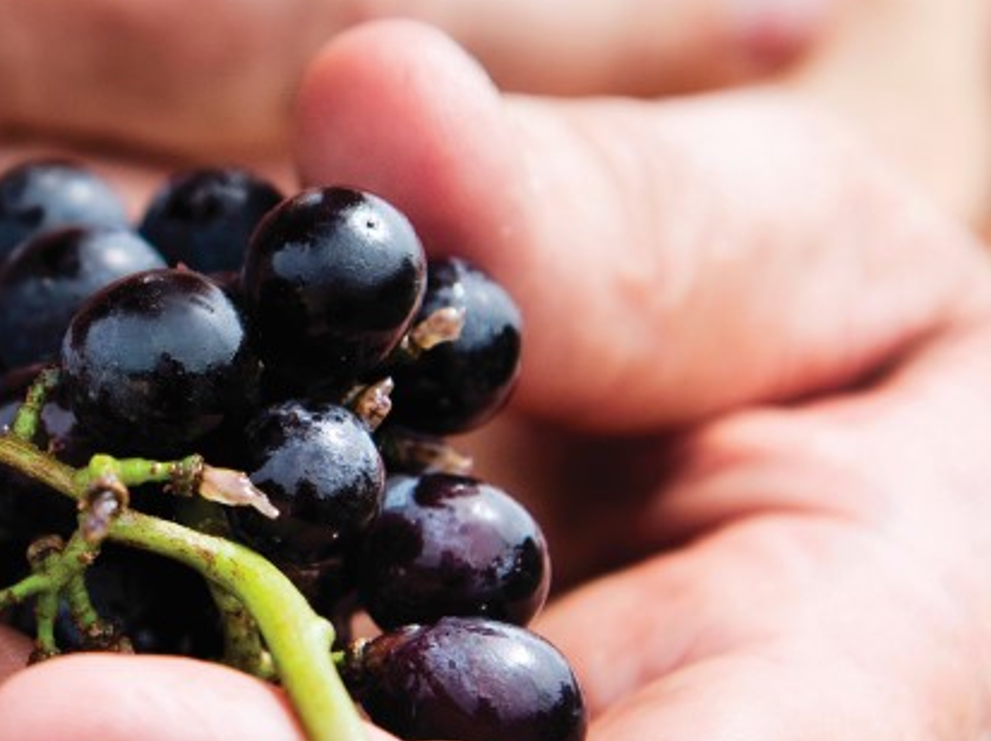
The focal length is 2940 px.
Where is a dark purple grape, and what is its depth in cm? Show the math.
Position in the image: (473, 689)
Edges: (346, 660), (586, 718)
Apparent size = sqrt((586 - 346)^2 + (718 - 660)^2) = 247 px
Real size ≈ 1.9 cm
Depth = focal length * real size / apparent size = 2940 * 1.9 / 247 = 22.6 cm
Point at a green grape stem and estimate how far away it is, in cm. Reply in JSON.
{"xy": [137, 528], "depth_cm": 21.1}
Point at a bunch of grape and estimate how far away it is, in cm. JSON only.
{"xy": [221, 449], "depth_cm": 23.0}
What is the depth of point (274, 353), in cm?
23.2
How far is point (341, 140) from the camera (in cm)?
26.8
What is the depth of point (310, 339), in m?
0.229
